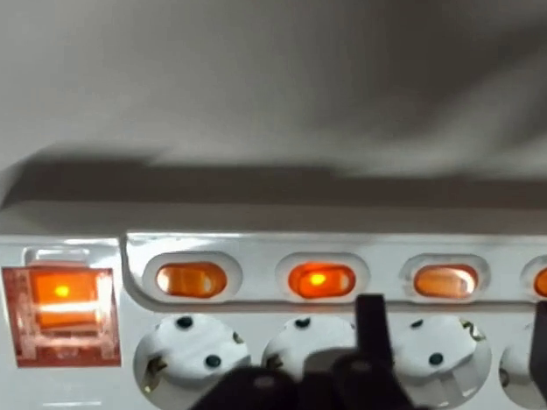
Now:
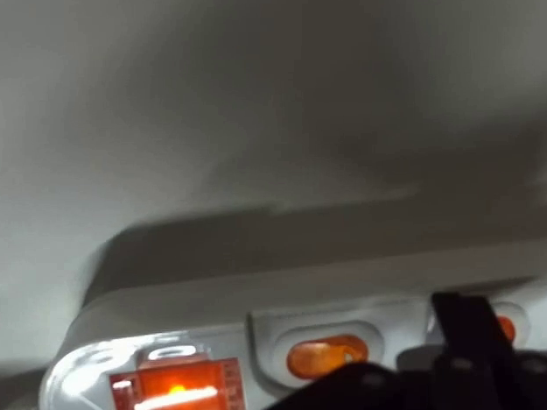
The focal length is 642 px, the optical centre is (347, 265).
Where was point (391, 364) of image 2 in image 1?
[247, 294]
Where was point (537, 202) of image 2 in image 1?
[408, 177]
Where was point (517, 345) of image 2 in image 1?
[357, 292]
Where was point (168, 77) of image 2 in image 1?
[88, 24]
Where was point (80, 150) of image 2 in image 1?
[7, 77]
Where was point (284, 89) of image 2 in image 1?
[188, 48]
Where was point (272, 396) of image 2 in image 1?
[141, 307]
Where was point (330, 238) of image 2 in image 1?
[221, 184]
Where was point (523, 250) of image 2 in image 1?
[383, 215]
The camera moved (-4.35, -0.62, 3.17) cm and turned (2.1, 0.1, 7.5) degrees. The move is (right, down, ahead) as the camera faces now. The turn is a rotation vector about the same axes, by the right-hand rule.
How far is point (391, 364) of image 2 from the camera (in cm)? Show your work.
Same point in image 1: (247, 294)
Lens distortion: small
Corrected for the turn = (247, 294) rotated by (-2.1, -0.1, -7.5) degrees = (252, 331)
Parallax in x = 252 - 391 = -139 px
Pixels from centre = 252 - 347 = -95 px
Depth = (focal length * move right - pixels from centre * move ahead) / parallax = (642 * (-4.35) - (-95) * 3.17) / (-139) = (-2792.7 - (-301.15)) / (-139) = -2491.55 / (-139) = 17.9 cm
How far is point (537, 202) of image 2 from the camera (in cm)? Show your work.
Same point in image 1: (408, 177)
Lens distortion: small
Corrected for the turn = (408, 177) rotated by (-2.1, -0.1, -7.5) degrees = (396, 194)
Parallax in x = 396 - 537 = -141 px
Pixels from centre = 396 - 347 = 49 px
Depth = (focal length * move right - pixels from centre * move ahead) / parallax = (642 * (-4.35) - 49 * 3.17) / (-141) = (-2792.7 - 155.33) / (-141) = -2948.03 / (-141) = 20.9 cm
